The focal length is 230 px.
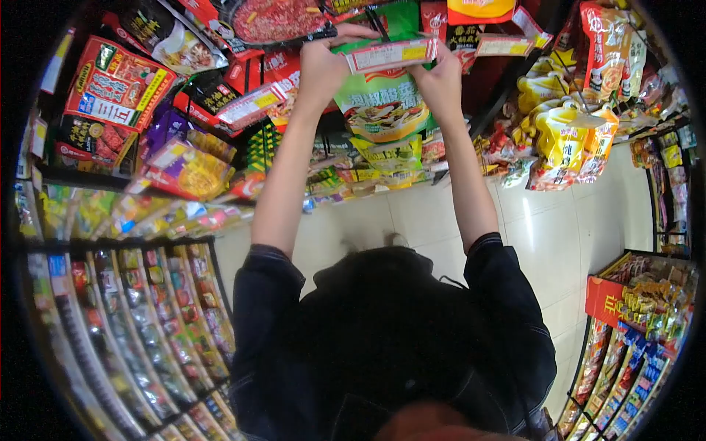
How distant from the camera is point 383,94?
31.7 centimetres

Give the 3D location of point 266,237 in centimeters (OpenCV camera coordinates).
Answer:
(-14.5, 3.4, 32.7)

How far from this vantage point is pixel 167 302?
1025mm

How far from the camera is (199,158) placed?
0.442m

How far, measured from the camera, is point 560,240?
45.56 inches

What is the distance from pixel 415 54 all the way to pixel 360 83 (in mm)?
104

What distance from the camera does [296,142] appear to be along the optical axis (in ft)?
0.934

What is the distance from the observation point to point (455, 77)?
0.239 m

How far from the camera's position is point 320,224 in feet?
4.910

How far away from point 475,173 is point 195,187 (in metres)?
0.654

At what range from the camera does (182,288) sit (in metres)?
1.194

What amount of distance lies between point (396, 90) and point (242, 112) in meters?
0.230

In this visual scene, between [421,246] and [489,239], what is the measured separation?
1.241 m

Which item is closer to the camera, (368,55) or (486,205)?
(368,55)

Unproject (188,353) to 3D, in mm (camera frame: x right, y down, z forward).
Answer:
(-1172, 939, 987)

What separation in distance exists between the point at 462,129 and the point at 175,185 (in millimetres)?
667

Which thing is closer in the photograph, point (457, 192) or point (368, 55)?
point (368, 55)

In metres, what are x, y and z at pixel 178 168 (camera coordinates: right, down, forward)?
(-0.465, -0.123, 0.429)

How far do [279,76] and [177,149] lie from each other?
0.229 metres

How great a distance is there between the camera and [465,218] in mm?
366
